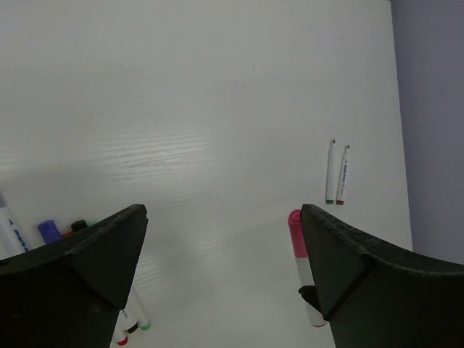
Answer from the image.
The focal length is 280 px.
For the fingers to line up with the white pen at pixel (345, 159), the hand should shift 20.9 cm to the right.
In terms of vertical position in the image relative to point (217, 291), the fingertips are further up.
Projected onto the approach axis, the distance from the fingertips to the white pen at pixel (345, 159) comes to 26.8 cm.
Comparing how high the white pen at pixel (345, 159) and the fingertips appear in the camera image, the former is higher.
